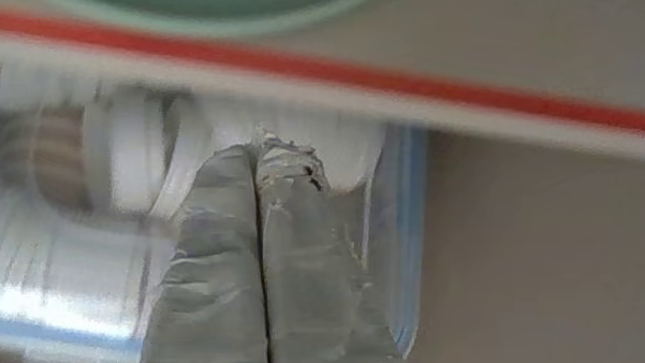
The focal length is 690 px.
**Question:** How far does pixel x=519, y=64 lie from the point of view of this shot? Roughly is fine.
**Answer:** 25 centimetres

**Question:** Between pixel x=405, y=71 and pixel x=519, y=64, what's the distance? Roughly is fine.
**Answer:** 4 centimetres

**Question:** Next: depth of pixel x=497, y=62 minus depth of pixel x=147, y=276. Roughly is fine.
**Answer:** -15 centimetres

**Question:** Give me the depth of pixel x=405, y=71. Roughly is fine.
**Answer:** 24 centimetres

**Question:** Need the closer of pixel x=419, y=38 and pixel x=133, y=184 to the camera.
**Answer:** pixel x=419, y=38

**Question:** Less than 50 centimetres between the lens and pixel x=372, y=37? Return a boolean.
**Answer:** true

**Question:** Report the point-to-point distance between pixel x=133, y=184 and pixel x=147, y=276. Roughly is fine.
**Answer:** 6 centimetres

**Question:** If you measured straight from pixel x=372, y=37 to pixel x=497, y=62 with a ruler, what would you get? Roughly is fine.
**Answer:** 4 centimetres

